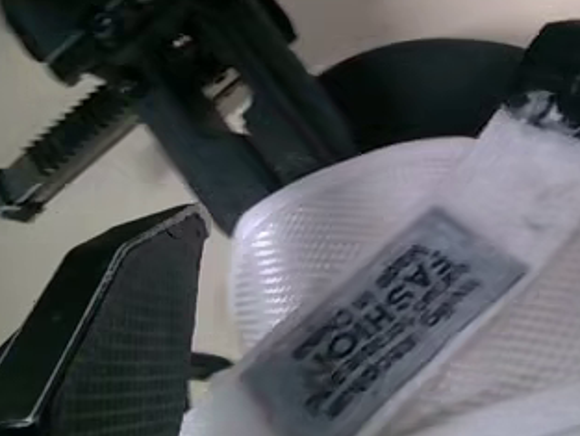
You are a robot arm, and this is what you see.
Which is nearer in depth, the surface at (245, 41) or the surface at (112, 136)?
a: the surface at (112, 136)
b: the surface at (245, 41)
=> b
I'd like the distance from the camera to the surface at (560, 403).
a: 8.7 centimetres
b: 16.4 centimetres
=> a
what is the distance from camera to the surface at (356, 17) minus the distance to the surface at (514, 256)
a: 14.7 centimetres
b: 4.4 centimetres
c: 8.0 centimetres
d: 2.4 centimetres
=> c
how far is it the surface at (245, 41) to the surface at (152, 227)
a: 5.6 centimetres
b: 8.4 centimetres
c: 12.7 centimetres
=> a
